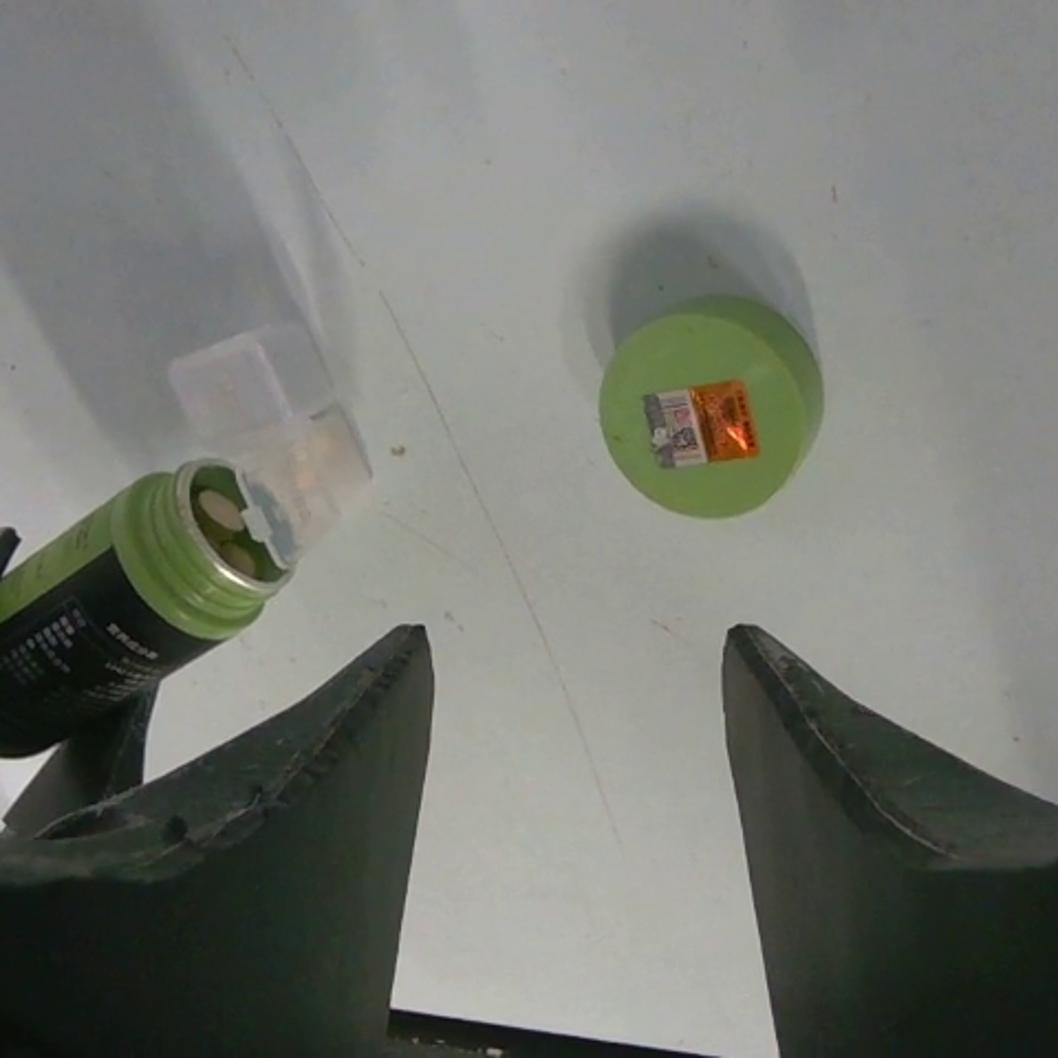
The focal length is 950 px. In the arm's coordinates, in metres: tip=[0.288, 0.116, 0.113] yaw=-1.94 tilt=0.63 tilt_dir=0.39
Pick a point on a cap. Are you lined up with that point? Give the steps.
Cap: pixel (708, 413)
Going straight down, the gripper lands at: (739, 473)
Offset right in the picture ≈ -0.008 m
Offset up in the picture ≈ 0.013 m
Picture right, in the arm's axes = (cos(yaw), sin(yaw)) = (cos(-1.94), sin(-1.94)) = (-0.361, -0.933)
Picture up, in the arm's axes = (-sin(yaw), cos(yaw)) = (0.933, -0.361)
Move = offset right * picture right + offset up * picture up = -0.008 * (-0.361, -0.933) + 0.013 * (0.933, -0.361) = (0.015, 0.003) m
New position = tip + move = (0.288, 0.116) + (0.015, 0.003) = (0.303, 0.119) m
Length of the move = sqrt(0.015^2 + 0.003^2) = 0.015 m
Lined up (within 0.02 m)? 0.015 < 0.02, so yes
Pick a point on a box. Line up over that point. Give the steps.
Box: pixel (236, 375)
Going straight down, the gripper lands at: (739, 473)
Offset right in the picture ≈ -0.146 m
Offset up in the picture ≈ 0.006 m
Picture right, in the arm's axes = (cos(yaw), sin(yaw)) = (cos(-1.94), sin(-1.94)) = (-0.361, -0.933)
Picture up, in the arm's axes = (-sin(yaw), cos(yaw)) = (0.933, -0.361)
Move = offset right * picture right + offset up * picture up = -0.146 * (-0.361, -0.933) + 0.006 * (0.933, -0.361) = (0.058, 0.134) m
New position = tip + move = (0.288, 0.116) + (0.058, 0.134) = (0.346, 0.250) m
Length of the move = sqrt(0.058^2 + 0.134^2) = 0.146 m
Lined up to begin with (within 0.02 m)? 0.146 >= 0.02, so no
